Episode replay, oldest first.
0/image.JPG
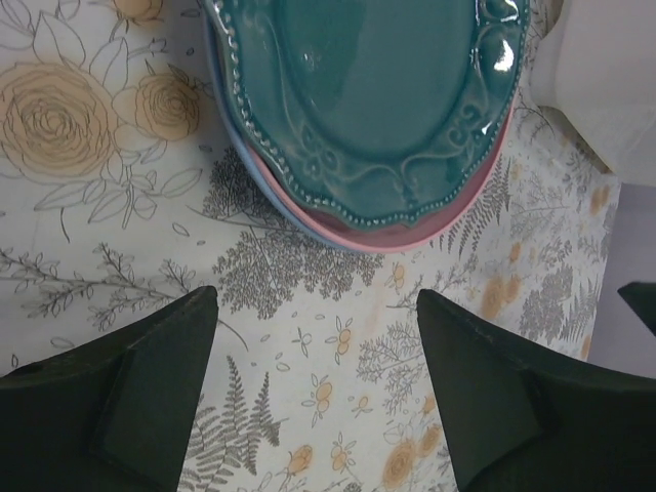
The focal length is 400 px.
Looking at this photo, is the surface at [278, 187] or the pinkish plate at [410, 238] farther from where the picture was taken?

the pinkish plate at [410, 238]

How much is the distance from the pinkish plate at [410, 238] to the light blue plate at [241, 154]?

approx. 0.109m

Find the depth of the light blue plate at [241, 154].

approx. 0.155m

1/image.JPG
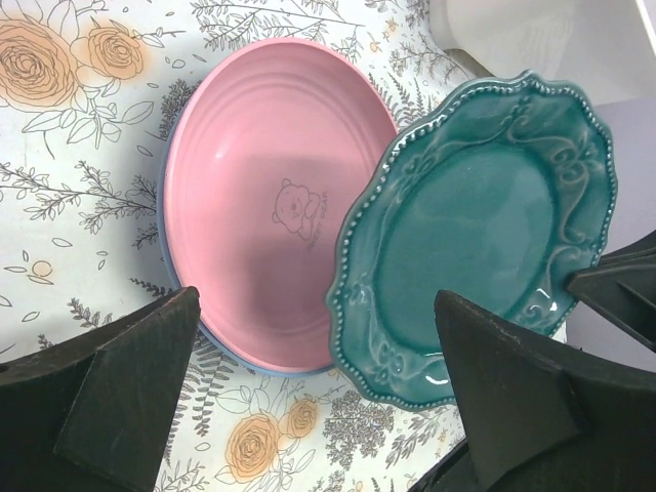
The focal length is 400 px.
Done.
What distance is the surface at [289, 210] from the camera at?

approx. 0.260m

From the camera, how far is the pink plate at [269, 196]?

approx. 0.249m

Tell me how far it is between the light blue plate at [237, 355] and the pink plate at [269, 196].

approx. 0.097m

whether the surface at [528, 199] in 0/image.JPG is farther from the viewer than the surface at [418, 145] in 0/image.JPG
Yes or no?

yes

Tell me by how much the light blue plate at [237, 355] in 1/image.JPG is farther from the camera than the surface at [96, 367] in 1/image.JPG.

approx. 0.125m

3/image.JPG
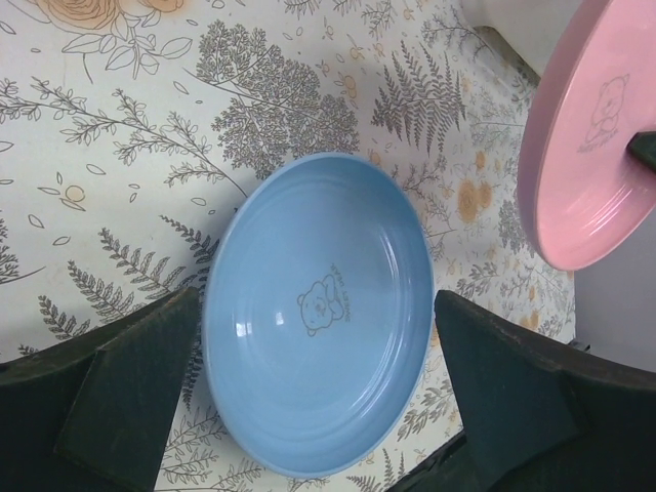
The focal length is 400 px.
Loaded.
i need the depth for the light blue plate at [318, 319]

approx. 0.269m

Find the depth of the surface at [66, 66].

approx. 0.173m

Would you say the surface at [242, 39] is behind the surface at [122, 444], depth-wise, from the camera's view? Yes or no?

yes

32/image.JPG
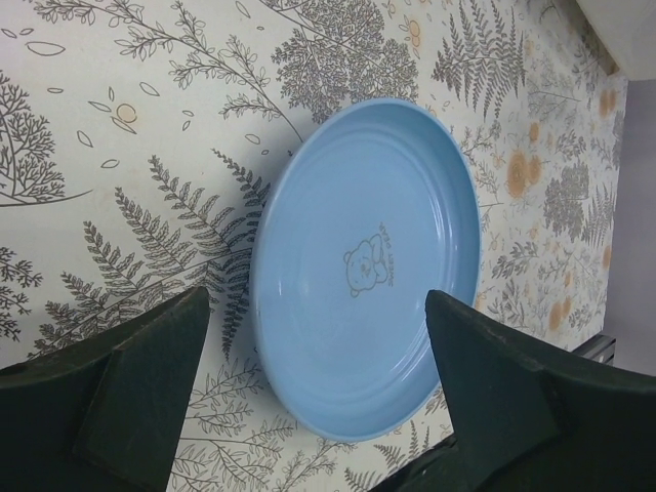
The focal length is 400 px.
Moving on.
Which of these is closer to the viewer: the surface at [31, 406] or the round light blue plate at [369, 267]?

the surface at [31, 406]

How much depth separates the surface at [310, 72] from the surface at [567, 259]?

approx. 0.298m

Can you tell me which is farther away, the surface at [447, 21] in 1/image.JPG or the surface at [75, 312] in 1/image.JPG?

the surface at [447, 21] in 1/image.JPG

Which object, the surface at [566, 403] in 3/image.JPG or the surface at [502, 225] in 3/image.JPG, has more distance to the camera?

the surface at [502, 225] in 3/image.JPG

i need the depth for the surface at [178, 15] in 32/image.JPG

approx. 0.169m

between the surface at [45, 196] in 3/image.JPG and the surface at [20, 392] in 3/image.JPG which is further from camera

the surface at [45, 196] in 3/image.JPG

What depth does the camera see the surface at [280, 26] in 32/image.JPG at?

approx. 0.202m

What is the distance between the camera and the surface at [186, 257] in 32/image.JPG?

approx. 0.182m

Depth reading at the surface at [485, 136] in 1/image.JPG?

approx. 0.205m

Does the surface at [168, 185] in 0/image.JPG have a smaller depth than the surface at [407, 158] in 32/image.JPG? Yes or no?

yes

